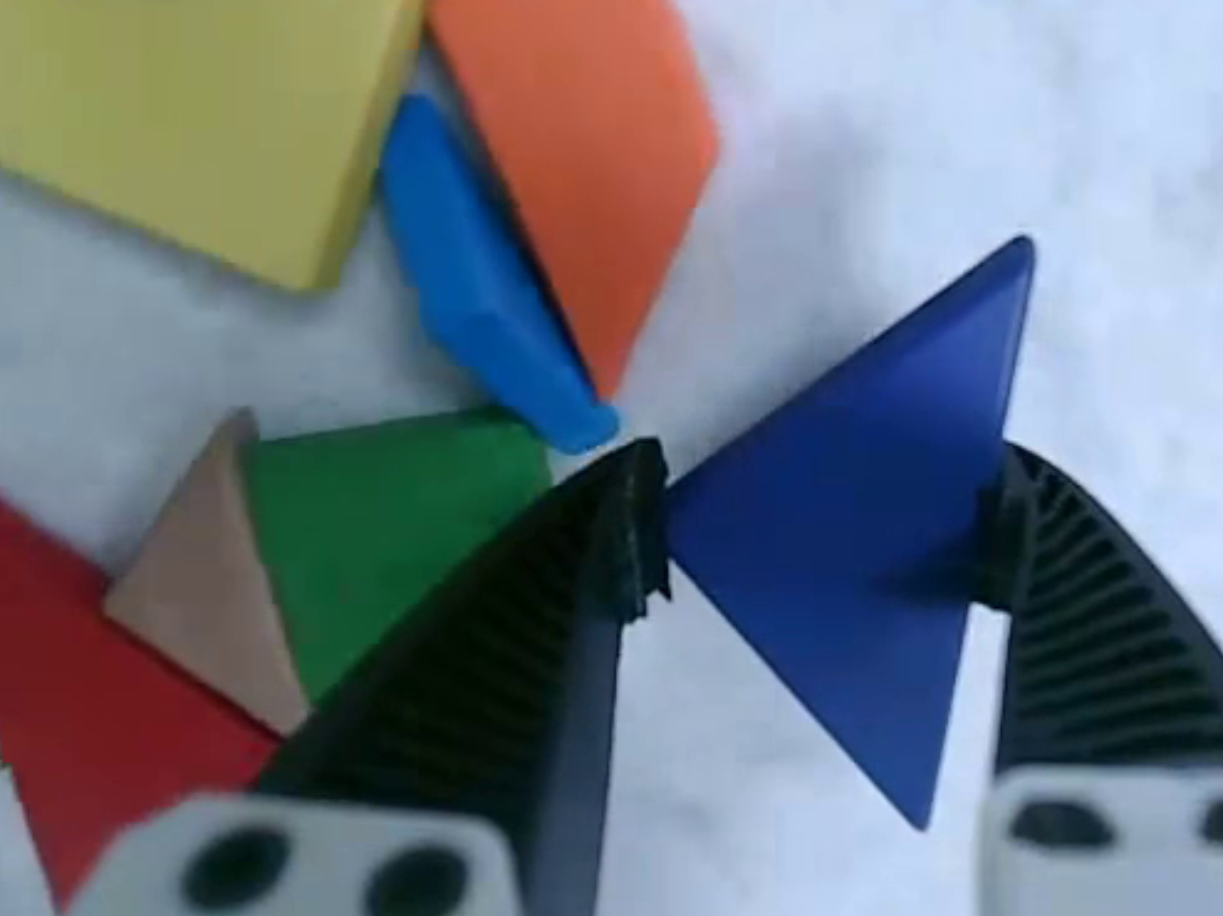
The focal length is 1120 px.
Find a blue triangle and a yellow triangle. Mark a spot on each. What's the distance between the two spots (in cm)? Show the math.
Blue triangle: at (486, 313), depth: about 12.3 cm
Yellow triangle: at (206, 16), depth: about 12.4 cm
Offset in the image plane: about 4.5 cm
Depth offset = 12.4 - 12.3 = 0.1 cm
Total distance = sqrt(offset in the image plane^2 + depth offset^2) = sqrt(4.5^2 + 0.1^2) = 4.5 cm
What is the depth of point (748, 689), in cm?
15.4
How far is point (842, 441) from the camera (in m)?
0.117
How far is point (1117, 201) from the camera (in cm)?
13.3
